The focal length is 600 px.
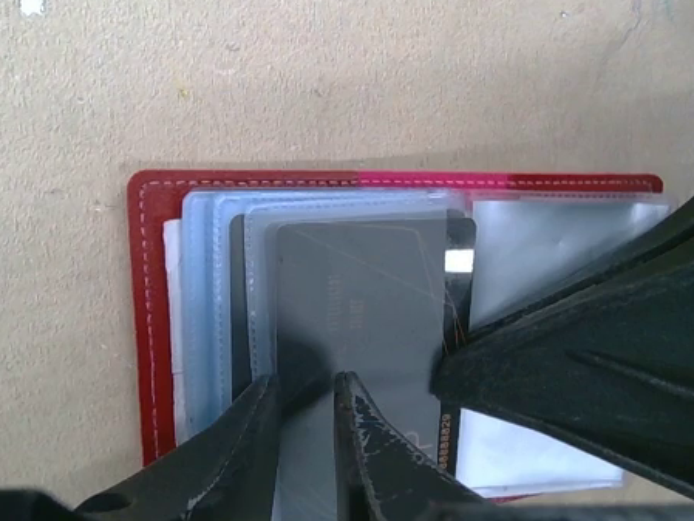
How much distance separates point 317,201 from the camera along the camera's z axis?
149 mm

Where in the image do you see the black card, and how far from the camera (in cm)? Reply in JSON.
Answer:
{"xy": [459, 237], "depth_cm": 16.3}

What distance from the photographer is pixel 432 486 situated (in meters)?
0.079

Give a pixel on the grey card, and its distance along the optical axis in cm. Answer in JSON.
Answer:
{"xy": [354, 294], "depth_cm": 15.4}

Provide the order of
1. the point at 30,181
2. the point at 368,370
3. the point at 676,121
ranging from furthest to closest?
the point at 676,121 > the point at 368,370 > the point at 30,181

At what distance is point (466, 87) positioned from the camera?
0.181m

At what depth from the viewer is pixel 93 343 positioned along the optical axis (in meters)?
0.143

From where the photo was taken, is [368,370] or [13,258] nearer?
[13,258]

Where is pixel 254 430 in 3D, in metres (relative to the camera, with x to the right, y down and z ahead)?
(-0.016, 0.029, 0.102)

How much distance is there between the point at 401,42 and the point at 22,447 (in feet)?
0.470

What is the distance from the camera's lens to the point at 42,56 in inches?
5.23

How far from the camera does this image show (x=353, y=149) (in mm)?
168

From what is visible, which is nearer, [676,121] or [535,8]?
[535,8]

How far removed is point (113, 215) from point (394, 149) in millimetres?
79

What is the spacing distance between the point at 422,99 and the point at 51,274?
0.109 metres

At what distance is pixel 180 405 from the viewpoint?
0.150 meters

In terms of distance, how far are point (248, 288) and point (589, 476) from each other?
0.424ft

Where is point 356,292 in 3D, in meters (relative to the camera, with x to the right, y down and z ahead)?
(0.002, 0.008, 0.154)

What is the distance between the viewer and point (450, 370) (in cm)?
16.2
